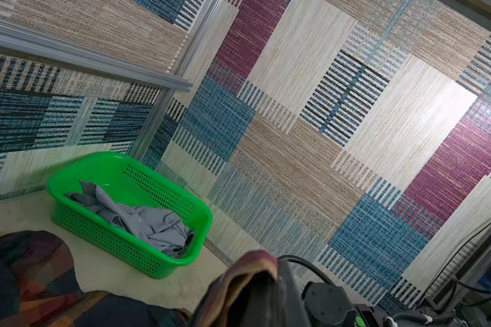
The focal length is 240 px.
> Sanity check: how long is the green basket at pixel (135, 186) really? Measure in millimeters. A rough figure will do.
374
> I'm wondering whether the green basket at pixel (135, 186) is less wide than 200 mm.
No.
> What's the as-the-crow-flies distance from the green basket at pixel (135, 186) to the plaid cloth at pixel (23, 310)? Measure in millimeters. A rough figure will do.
402
